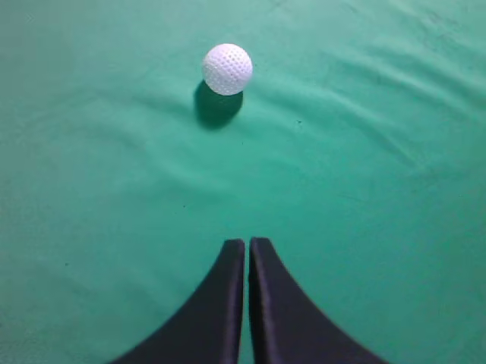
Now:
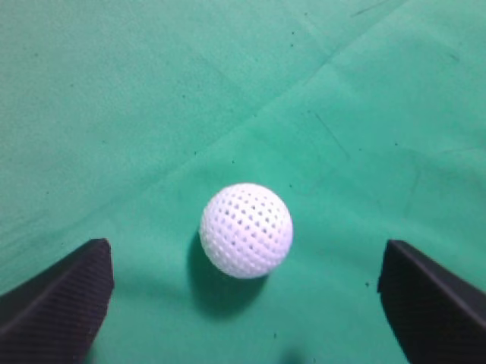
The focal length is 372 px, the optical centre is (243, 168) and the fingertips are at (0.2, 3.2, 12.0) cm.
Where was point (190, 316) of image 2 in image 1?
[192, 126]
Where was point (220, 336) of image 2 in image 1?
[209, 139]
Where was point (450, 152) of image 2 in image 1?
[351, 56]
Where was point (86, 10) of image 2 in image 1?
out of view
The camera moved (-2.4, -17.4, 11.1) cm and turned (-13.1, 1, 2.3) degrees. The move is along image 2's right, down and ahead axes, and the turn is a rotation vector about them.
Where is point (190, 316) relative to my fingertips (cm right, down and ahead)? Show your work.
Match in image 1: (192, 126)
Lens distortion: small
Without the rotation = (192, 126) rotated by (13.1, -1, -2.3) degrees = (179, 38)
Parallax in y = 38 - 316 = -278 px
Pixels from centre = 38 - 168 = -130 px
Depth = (focal length * move down - pixels from centre * move ahead) / parallax = (372 * (-17.4) - (-130) * 11.1) / (-278) = (-6472.8 - (-1443)) / (-278) = -5029.8 / (-278) = 18.1 cm
Right of the camera = (x - centre x) * depth / focal length = (190 - 243) * 18.1 / 372 = -2.6 cm
Down from the camera = (y - centre y) * depth / focal length = (316 - 168) * 18.1 / 372 = 7.2 cm
Offset = (right, down, depth) - fingertips = (-2.6, 7.2, 18.1) - (0.2, 3.2, 12.0) = (-2.8, 4.0, 6.1) cm
Would the fingertips close on that exact spot? no
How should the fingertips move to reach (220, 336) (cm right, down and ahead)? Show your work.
Match in image 1: (209, 139)
Lens distortion: small
Without the rotation = (209, 139) rotated by (13.1, -1, -2.3) degrees = (198, 52)
Parallax in y = 52 - 336 = -284 px
Pixels from centre = 52 - 168 = -116 px
Depth = (focal length * move down - pixels from centre * move ahead) / parallax = (372 * (-17.4) - (-116) * 11.1) / (-284) = (-6472.8 - (-1287.6)) / (-284) = -5185.2 / (-284) = 18.3 cm
Right of the camera = (x - centre x) * depth / focal length = (220 - 243) * 18.3 / 372 = -1.1 cm
Down from the camera = (y - centre y) * depth / focal length = (336 - 168) * 18.3 / 372 = 8.3 cm
Offset = (right, down, depth) - fingertips = (-1.1, 8.3, 18.3) - (0.2, 3.2, 12.0) = (-1.3, 5.1, 6.3) cm
Would the fingertips close on that exact spot? no
